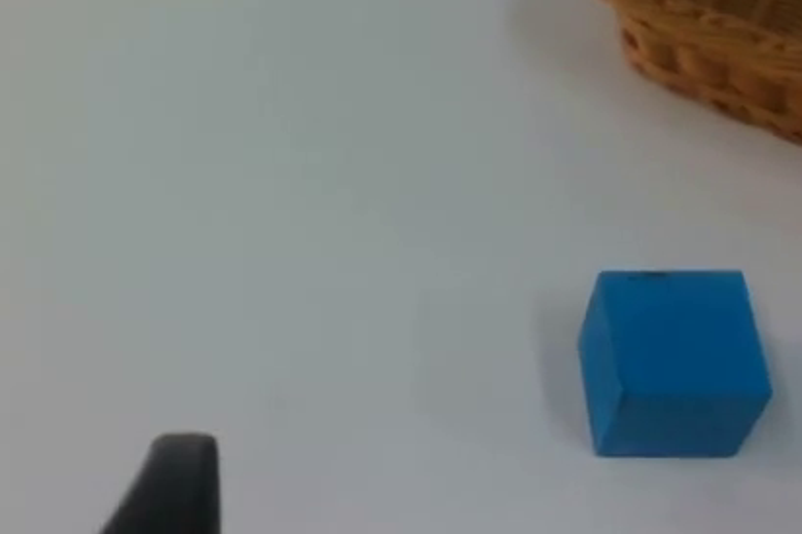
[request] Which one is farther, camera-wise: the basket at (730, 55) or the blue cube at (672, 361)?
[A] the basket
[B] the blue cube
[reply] [A]
